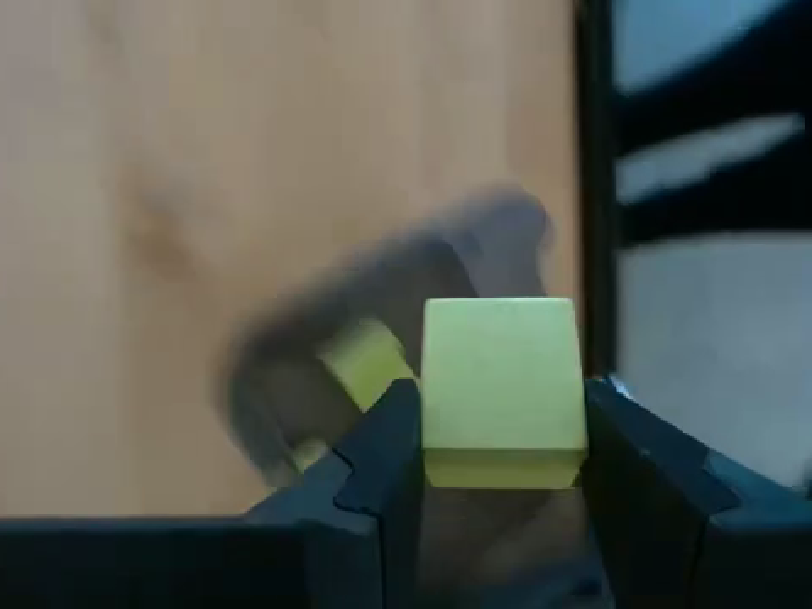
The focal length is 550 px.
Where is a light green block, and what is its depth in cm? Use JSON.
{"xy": [503, 393], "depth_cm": 9.7}
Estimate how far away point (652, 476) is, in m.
0.07
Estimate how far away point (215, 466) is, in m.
0.25
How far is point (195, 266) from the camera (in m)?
0.24
